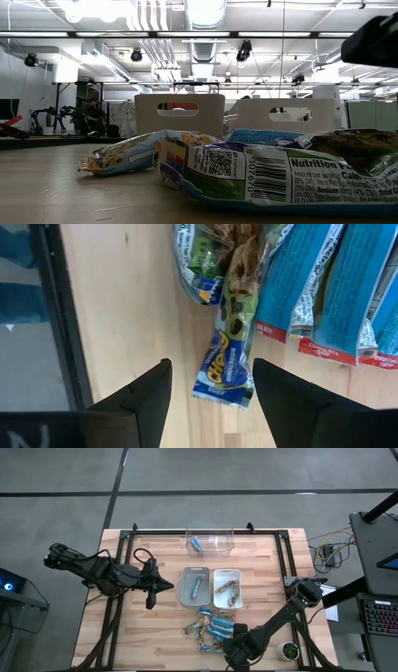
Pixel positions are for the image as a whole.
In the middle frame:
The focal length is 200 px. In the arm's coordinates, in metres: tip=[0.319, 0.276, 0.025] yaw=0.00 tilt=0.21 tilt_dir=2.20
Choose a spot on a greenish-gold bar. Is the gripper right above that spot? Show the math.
Greenish-gold bar: pixel (230, 358)
Where the gripper would land: (218, 365)
Offset right in the picture ≈ 0.007 m
Offset up in the picture ≈ 0.005 m
Picture right, in the arm's axes = (cos(yaw), sin(yaw)) = (cos(0.00), sin(0.00)) = (1.000, 0.000)
Picture up, in the arm's axes = (-sin(yaw), cos(yaw)) = (0.000, 1.000)
Move = offset right × picture right + offset up × picture up = 0.007 × (1.000, 0.000) + 0.005 × (0.000, 1.000) = (0.007, 0.005) m
Target = tip + move = (0.319, 0.276) + (0.007, 0.005) = (0.326, 0.281) m
Distance to move = √(0.007² + 0.005²) = 0.009 m
Lined up (within 0.02 m)? 0.009 < 0.02, so yes
